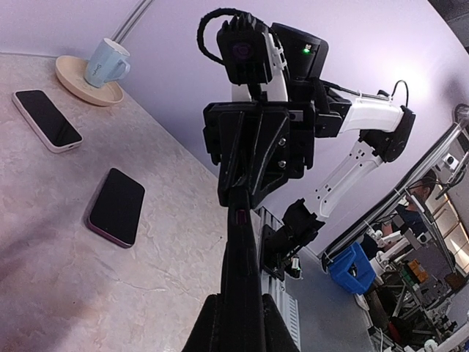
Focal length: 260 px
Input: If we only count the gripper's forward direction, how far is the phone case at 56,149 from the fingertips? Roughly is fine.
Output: Around 10 in forward.
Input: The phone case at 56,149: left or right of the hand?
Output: Left.
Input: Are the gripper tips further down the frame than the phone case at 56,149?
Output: Yes.
